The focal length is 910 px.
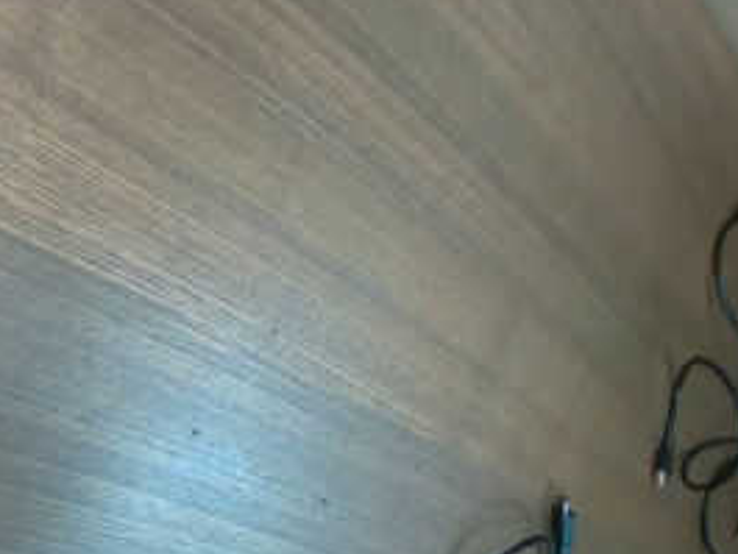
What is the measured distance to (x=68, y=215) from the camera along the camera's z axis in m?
0.352

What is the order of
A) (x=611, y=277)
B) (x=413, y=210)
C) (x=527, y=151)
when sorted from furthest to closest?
(x=611, y=277) > (x=527, y=151) > (x=413, y=210)

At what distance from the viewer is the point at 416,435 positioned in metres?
0.520

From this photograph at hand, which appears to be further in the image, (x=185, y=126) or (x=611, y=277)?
(x=611, y=277)

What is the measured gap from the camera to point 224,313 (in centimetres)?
41.1

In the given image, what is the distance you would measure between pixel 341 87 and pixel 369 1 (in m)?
0.045

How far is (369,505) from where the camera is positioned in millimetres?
499

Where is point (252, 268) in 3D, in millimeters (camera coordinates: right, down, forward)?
(-55, -4, 419)

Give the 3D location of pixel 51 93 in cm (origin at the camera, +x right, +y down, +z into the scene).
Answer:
(-12.1, -7.0, 34.1)

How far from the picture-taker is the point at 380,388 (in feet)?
1.618

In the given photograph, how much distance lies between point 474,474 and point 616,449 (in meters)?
0.172

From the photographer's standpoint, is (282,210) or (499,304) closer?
(282,210)

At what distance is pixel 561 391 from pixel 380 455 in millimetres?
175

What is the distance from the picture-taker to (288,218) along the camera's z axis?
1.413 ft

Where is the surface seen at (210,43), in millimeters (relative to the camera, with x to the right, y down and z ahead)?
(-68, -100, 388)

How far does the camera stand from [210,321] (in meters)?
0.407

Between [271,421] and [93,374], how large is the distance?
10.3cm

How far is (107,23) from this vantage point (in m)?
0.353

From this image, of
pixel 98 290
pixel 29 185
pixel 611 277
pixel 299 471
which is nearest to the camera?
pixel 29 185

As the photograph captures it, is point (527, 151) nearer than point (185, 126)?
No

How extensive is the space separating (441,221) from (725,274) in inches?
14.66

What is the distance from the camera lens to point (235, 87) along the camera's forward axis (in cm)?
40.0

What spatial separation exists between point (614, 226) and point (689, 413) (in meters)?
0.221
